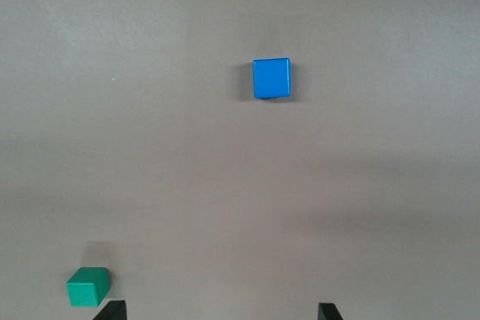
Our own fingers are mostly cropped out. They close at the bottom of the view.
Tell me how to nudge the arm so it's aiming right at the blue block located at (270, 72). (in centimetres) Right: 4.5 cm / up: 18.7 cm.
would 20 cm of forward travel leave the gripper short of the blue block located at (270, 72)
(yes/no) Yes.
